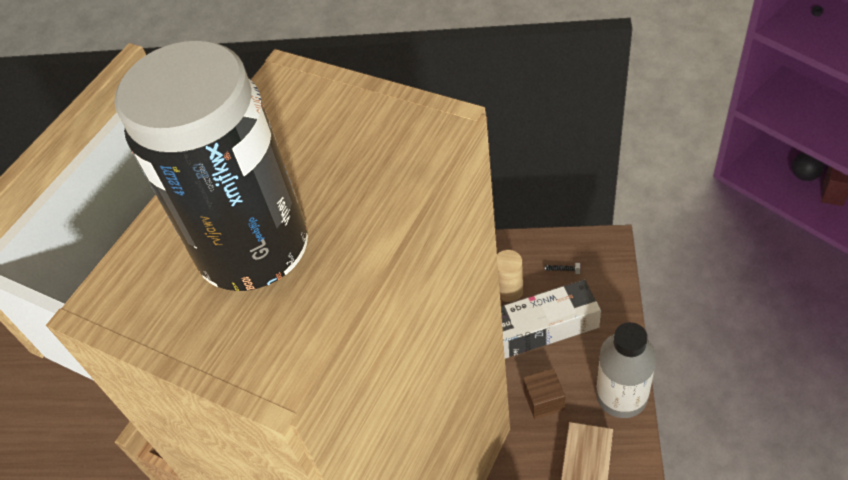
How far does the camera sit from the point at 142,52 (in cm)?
63.7

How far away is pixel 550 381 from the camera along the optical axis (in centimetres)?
88.8

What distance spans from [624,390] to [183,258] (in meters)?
0.496

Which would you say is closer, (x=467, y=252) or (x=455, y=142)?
(x=455, y=142)

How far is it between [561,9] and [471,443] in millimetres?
1975

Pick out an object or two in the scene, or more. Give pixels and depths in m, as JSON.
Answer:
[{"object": "cylinder", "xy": [510, 275], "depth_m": 0.945}, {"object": "jar", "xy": [213, 163], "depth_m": 0.393}]

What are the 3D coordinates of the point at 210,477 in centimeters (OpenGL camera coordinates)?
(-14.5, -16.1, -59.8)

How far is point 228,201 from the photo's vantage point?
1.357ft

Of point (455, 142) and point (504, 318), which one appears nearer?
point (455, 142)

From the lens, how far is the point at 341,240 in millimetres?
491

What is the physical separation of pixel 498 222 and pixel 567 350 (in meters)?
0.439

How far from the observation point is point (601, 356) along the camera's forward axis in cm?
84.1

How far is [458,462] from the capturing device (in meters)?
0.744

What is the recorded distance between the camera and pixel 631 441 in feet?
2.874

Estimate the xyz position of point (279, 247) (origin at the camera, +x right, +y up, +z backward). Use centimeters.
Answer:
(-7.5, -0.4, -45.7)

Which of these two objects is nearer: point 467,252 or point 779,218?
point 467,252

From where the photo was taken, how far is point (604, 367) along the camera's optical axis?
2.744 feet

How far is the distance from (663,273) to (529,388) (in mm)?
1154
